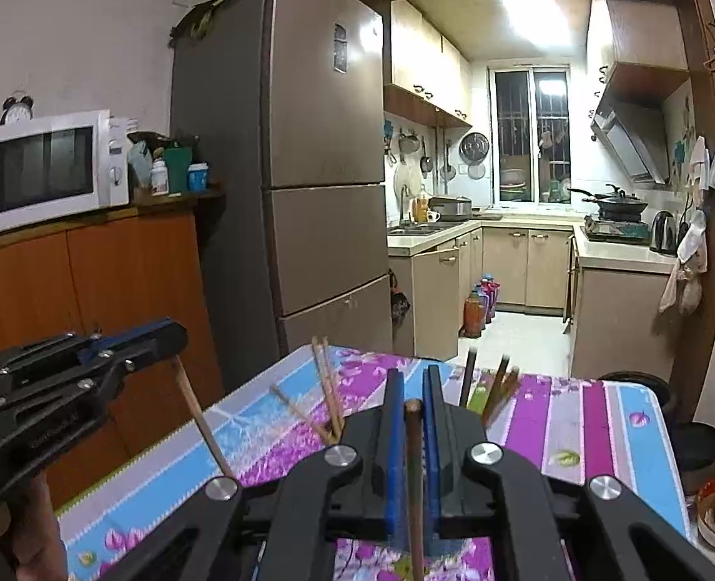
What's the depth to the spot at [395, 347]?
205.4 cm
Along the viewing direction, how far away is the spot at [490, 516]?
6.3 cm
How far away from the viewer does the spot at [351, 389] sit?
71.1 cm
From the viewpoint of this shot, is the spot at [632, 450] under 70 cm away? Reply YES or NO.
YES
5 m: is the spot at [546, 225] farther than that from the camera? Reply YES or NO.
NO
